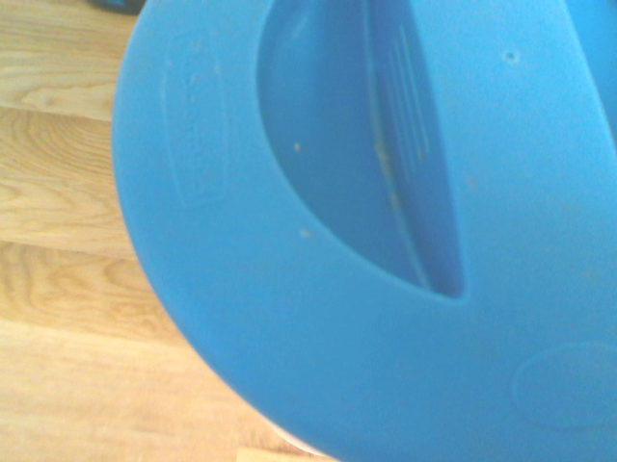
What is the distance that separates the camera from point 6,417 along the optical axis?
0.34 meters

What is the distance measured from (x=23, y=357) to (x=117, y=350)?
0.06 metres

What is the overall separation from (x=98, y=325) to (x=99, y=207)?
0.08m

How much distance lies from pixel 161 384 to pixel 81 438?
0.05 m

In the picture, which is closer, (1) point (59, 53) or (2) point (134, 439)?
(2) point (134, 439)

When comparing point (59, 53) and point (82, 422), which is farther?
point (59, 53)

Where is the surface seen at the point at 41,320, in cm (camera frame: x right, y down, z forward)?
(-16.7, 5.9, 36.8)

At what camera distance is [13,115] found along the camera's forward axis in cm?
43.0

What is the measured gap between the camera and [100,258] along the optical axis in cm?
38.7

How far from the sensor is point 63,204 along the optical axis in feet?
1.32

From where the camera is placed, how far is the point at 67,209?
0.40 meters

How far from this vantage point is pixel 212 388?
0.35m

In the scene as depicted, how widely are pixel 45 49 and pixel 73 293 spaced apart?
0.20 meters

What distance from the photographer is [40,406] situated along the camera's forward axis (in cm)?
34.7

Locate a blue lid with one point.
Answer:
[318, 232]

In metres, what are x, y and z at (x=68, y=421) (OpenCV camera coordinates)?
(-0.140, 0.114, 0.344)

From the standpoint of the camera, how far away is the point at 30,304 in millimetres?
372
